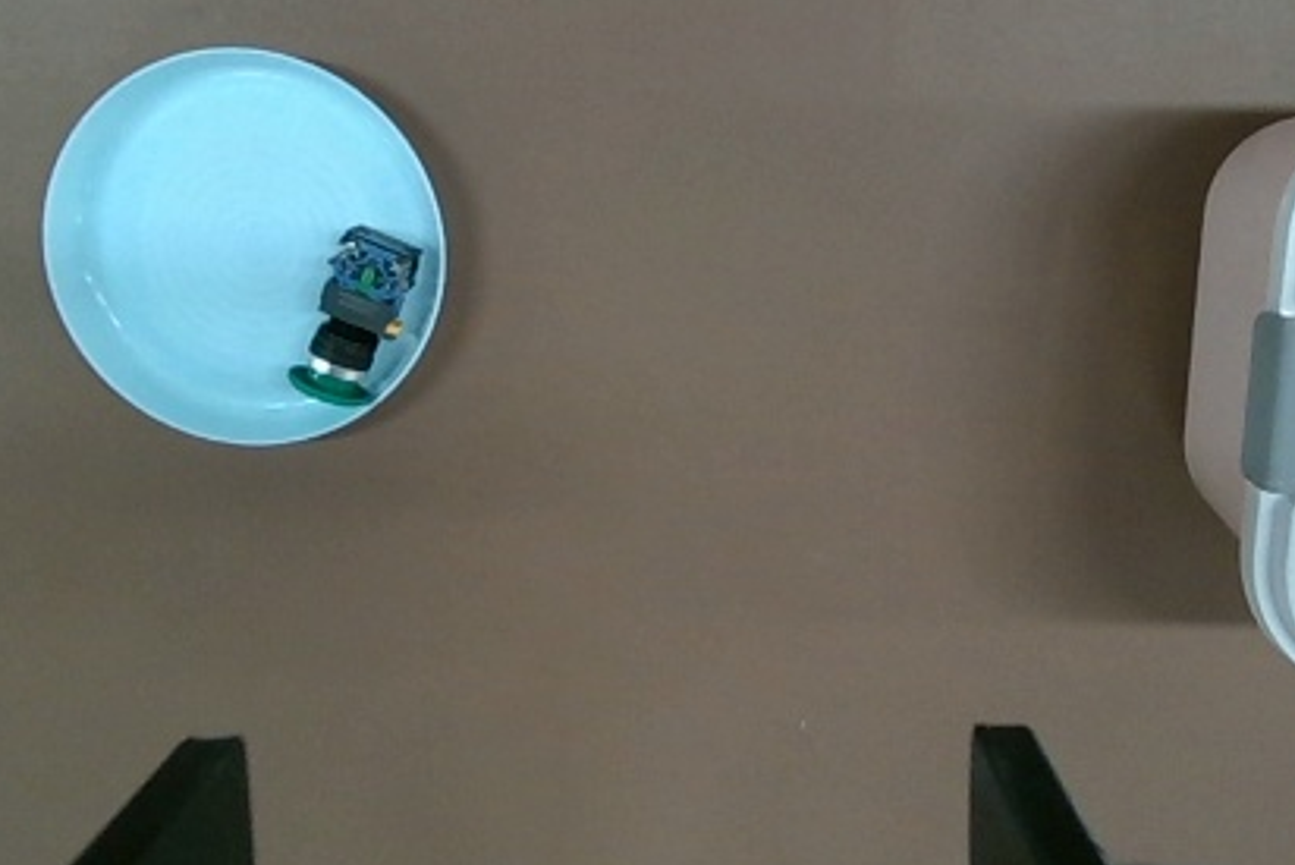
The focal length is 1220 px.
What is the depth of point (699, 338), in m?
0.586
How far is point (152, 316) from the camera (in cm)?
58.1
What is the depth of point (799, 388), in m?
0.591
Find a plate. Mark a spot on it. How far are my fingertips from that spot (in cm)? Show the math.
Where the fingertips would meet: pixel (618, 751), depth: about 16.4 cm
Plate: pixel (205, 184), depth: about 57.0 cm
Ahead = object depth - fingertip depth = 57.0 - 16.4 = 40.6 cm
Right of the fingertips: about -21.9 cm
Down from the fingertips: about -11.2 cm
Total distance = sqrt(ahead^2 + right^2 + down^2) = sqrt(40.6^2 + (-21.9)^2 + (-11.2)^2) = 47.5 cm
